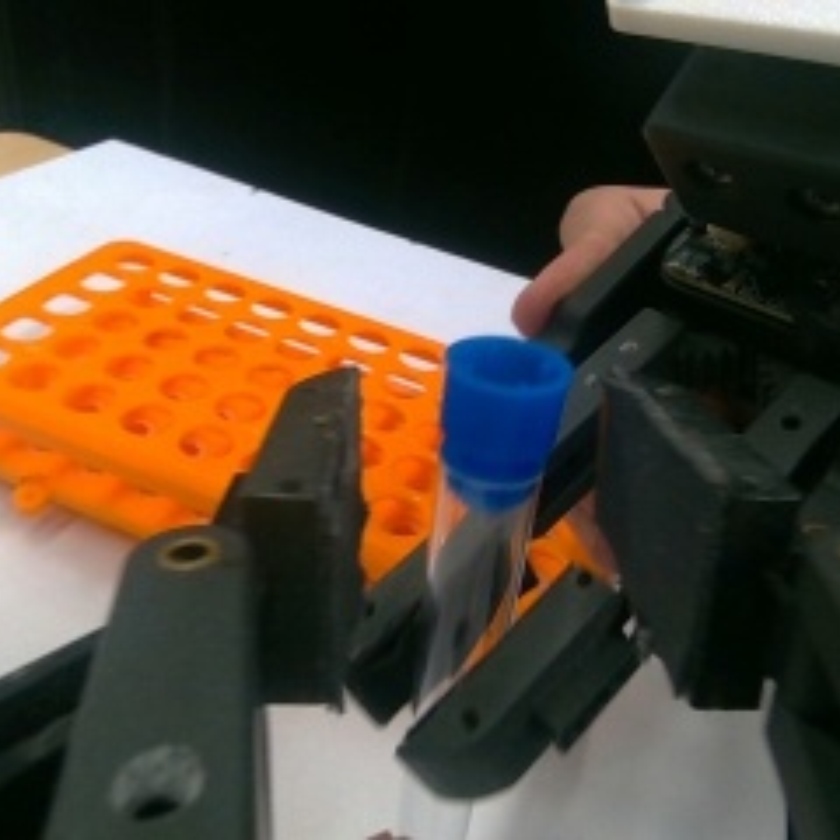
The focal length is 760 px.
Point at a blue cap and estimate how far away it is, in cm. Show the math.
Pixel: (495, 428)
Edges: (481, 480), (514, 341)
Size in the image = sqrt((514 - 481)^2 + (480 - 341)^2) = 143 px
True size ≈ 2.1 cm
Distance from the camera = focal length * true size / size in the image = 760 * 2.1 / 143 = 11.2 cm
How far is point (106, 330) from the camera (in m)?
0.298
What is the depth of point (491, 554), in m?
0.120
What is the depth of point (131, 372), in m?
0.276
